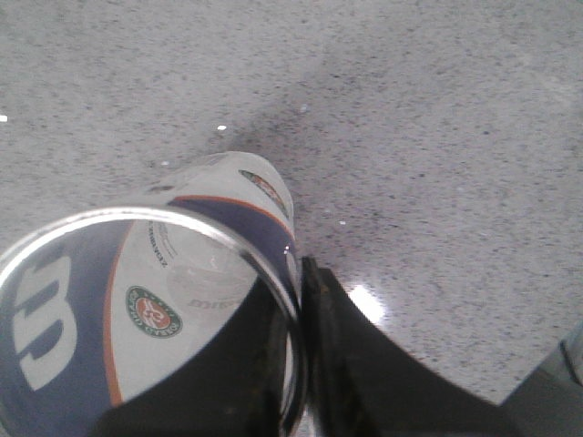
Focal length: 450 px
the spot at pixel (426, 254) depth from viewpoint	311 mm.
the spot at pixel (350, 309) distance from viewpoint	96 mm.
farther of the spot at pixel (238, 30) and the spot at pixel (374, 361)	The spot at pixel (238, 30).
